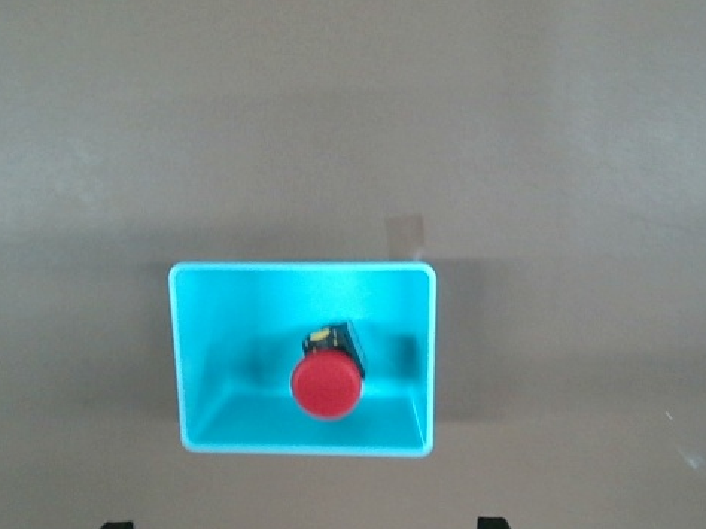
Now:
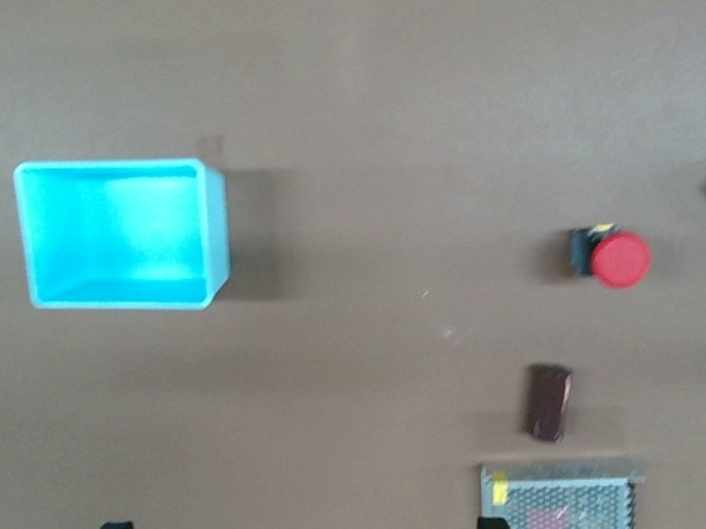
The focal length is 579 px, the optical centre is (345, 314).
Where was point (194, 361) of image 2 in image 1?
[363, 495]
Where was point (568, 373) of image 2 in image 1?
out of view
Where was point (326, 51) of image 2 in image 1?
[570, 110]
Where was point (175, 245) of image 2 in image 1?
hidden
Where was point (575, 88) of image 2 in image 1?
out of view
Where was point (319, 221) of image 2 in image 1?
[542, 324]
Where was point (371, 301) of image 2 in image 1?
[601, 424]
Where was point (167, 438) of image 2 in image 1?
out of view
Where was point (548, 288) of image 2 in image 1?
out of view
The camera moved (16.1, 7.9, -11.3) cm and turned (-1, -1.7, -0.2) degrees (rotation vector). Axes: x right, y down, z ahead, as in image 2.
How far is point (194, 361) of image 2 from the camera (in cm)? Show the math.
Match in image 1: (363, 495)
Lens distortion: small
Corrected for the turn = (363, 495) rotated by (1, 1.7, 0.2) degrees = (379, 484)
Parallax in x = 379 - 194 = 185 px
Pixels from centre = 379 - 345 = 34 px
Depth = (focal length * move right - pixels from centre * move ahead) / parallax = (579 * 16.1 - 34 * (-11.3)) / 185 = (9321.9 - (-384.2)) / 185 = 9706.1 / 185 = 52.5 cm
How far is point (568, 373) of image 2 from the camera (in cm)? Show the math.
Match in image 1: out of view, so can't triangulate
Estimated depth ~ 47.1 cm
